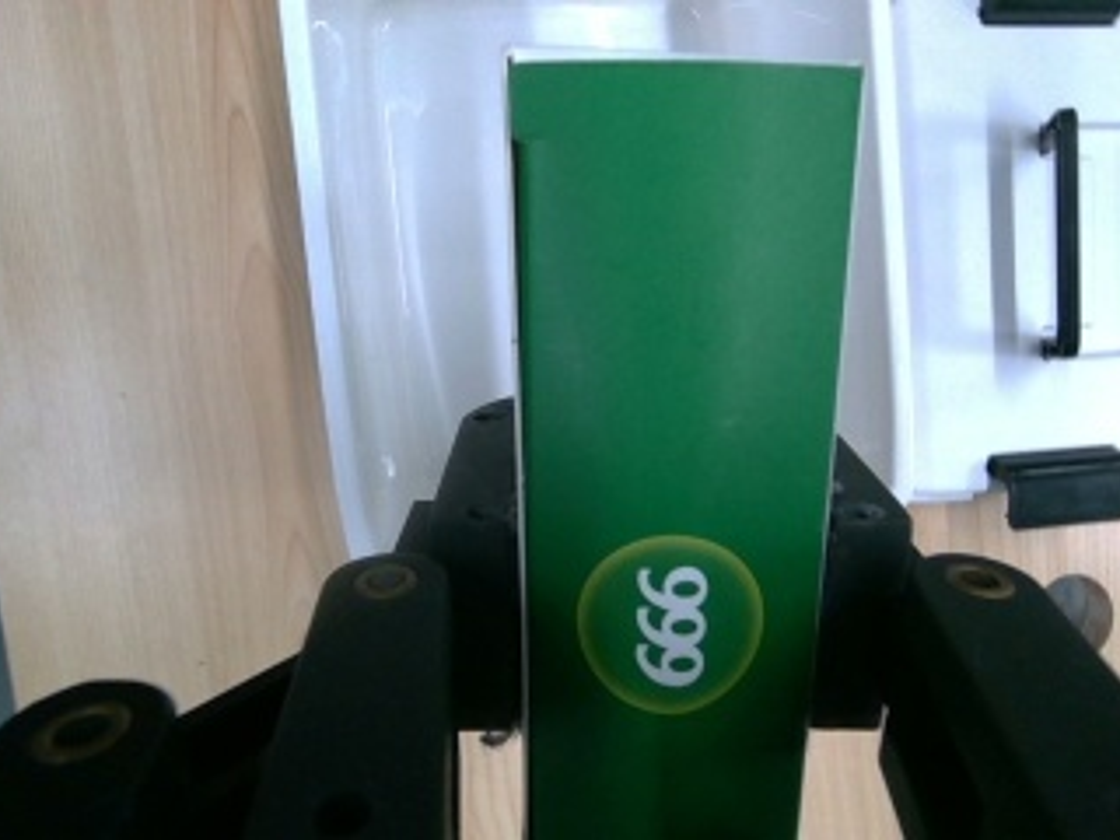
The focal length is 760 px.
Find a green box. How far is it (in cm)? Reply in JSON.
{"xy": [684, 159], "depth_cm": 6.4}
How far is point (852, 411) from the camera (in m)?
0.259
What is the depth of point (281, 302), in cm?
33.3
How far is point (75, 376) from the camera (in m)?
0.323
